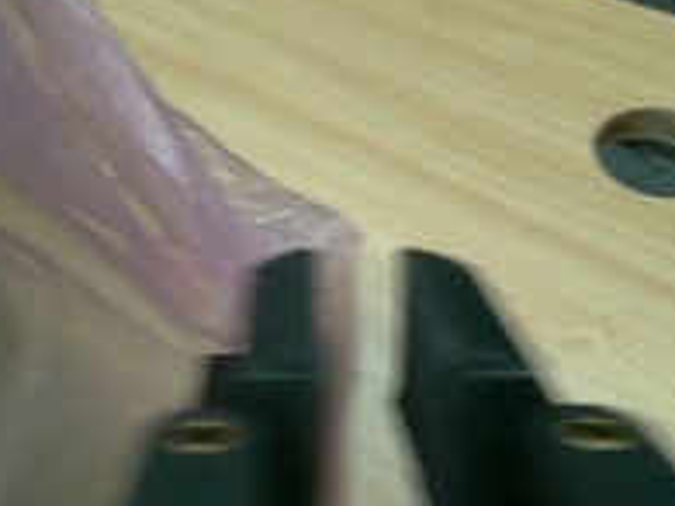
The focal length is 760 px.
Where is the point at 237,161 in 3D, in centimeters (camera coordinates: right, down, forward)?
(-4.2, -3.8, 31.5)

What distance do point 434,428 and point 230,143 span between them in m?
0.26

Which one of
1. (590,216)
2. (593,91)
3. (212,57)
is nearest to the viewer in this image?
(590,216)

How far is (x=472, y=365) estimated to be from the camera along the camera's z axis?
77 millimetres

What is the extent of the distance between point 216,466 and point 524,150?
267mm

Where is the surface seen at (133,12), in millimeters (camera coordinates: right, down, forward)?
(-106, -125, 387)

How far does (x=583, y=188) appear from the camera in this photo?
0.965ft

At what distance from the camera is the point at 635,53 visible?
1.116 ft

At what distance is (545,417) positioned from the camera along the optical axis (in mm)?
72

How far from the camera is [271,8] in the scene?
37.9 cm

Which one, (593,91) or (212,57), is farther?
(212,57)

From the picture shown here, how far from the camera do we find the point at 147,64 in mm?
360

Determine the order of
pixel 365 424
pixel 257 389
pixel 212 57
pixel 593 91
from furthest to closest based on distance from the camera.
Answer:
1. pixel 212 57
2. pixel 593 91
3. pixel 365 424
4. pixel 257 389

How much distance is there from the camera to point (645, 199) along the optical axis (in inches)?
11.38

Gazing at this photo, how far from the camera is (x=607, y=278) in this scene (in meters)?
0.27

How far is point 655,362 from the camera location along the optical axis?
248 mm

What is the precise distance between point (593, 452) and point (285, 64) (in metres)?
0.31

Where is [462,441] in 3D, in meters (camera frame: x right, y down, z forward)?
(0.012, 0.019, 0.076)

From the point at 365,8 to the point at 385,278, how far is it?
0.16 m

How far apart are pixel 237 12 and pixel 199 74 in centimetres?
4.9

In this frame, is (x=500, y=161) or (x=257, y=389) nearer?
(x=257, y=389)

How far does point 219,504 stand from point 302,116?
11.09 inches

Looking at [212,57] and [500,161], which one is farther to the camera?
[212,57]
